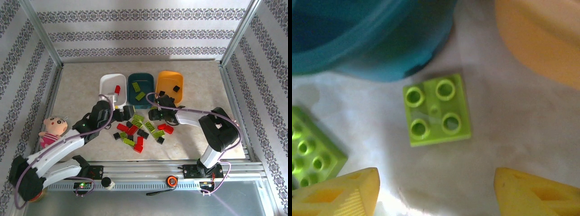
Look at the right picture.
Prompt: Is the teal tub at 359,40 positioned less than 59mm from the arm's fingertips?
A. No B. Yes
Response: A

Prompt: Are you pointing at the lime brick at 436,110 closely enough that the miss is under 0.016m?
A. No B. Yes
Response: A

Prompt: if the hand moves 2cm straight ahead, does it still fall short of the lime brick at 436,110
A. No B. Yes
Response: A

